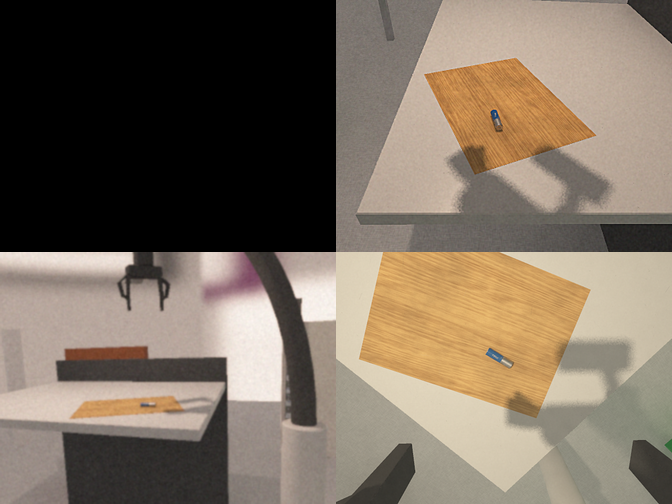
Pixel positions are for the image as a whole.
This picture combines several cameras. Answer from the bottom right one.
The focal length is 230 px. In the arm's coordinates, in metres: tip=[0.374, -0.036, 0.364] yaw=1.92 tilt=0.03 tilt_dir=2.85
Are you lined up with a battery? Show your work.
Battery: at (499, 358)
Where the gripper would land: (503, 360)
Offset right in the image: about -0.008 m
Offset up in the image: about 0.005 m
Image right, in the arm's axes = (cos(yaw), sin(yaw)) = (cos(1.92), sin(1.92)) = (-0.342, 0.940)
Image up, in the arm's axes = (-sin(yaw), cos(yaw)) = (-0.940, -0.342)
Move = offset right * image right + offset up * image up = -0.008 * (-0.342, 0.940) + 0.005 * (-0.940, -0.342) = (-0.002, -0.009) m
Goal = tip + move = (0.374, -0.036) + (-0.002, -0.009) = (0.372, -0.045) m
Distance to move = sqrt((-0.002)^2 + (-0.009)^2) = 0.009 m
Lined up (within 0.02 m)? 0.009 < 0.02, so yes
